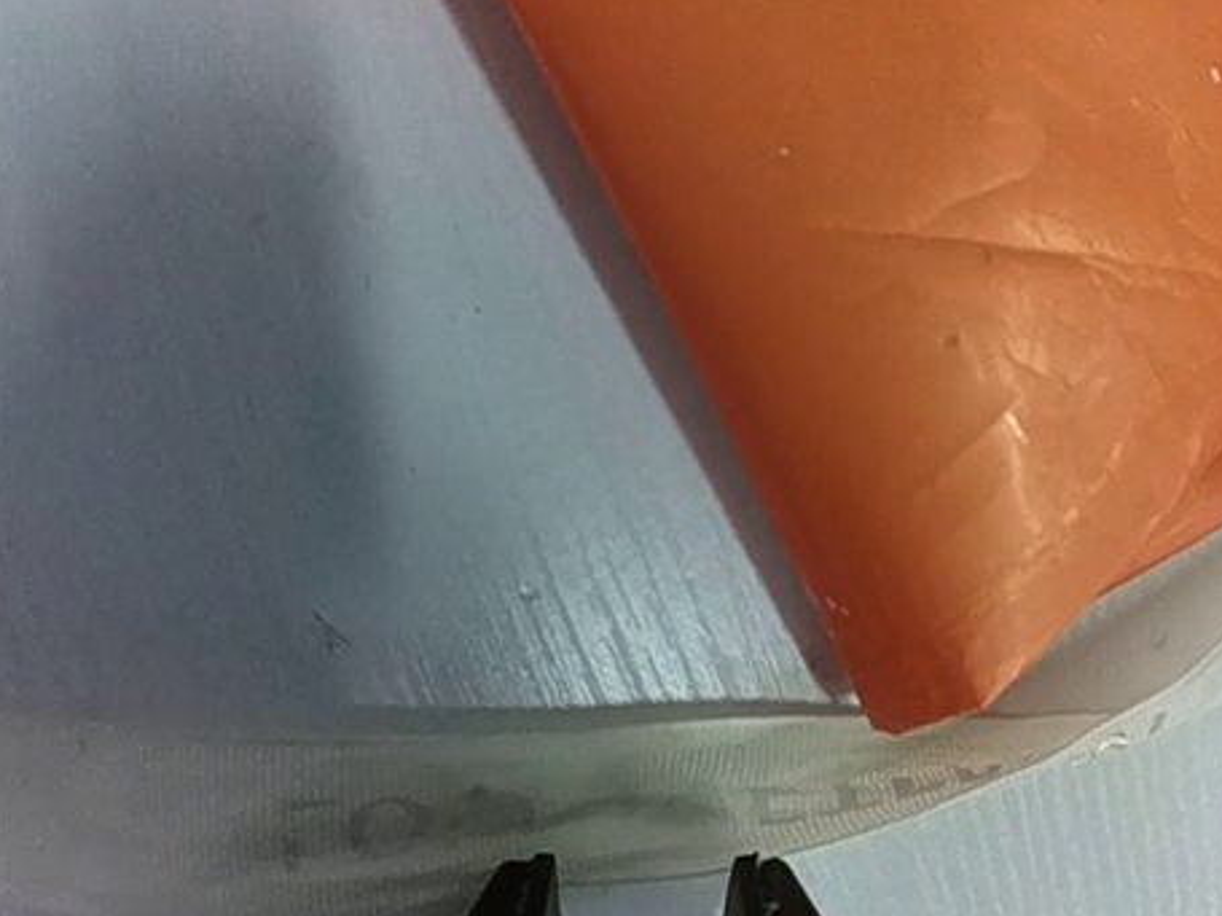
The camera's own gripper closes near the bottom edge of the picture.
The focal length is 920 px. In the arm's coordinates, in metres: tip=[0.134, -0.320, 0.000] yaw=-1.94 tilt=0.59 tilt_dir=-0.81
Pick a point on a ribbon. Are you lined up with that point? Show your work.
Ribbon: at (490, 801)
Spot straight below the gripper: (643, 873)
Offset right in the picture ≈ -0.017 m
Offset up in the picture ≈ 0.011 m
Picture right, in the arm's axes = (cos(yaw), sin(yaw)) = (cos(-1.94), sin(-1.94)) = (-0.361, -0.933)
Picture up, in the arm's axes = (-sin(yaw), cos(yaw)) = (0.933, -0.361)
Move = offset right · picture right + offset up · picture up = -0.017 · (-0.361, -0.933) + 0.011 · (0.933, -0.361) = (0.016, 0.012) m
Target = tip + move = (0.134, -0.320) + (0.016, 0.012) = (0.150, -0.308) m
Length of the move = √(0.016² + 0.012²) = 0.02000 m
Lined up (within 0.02 m)? 0.02000 ≥ 0.02, so no
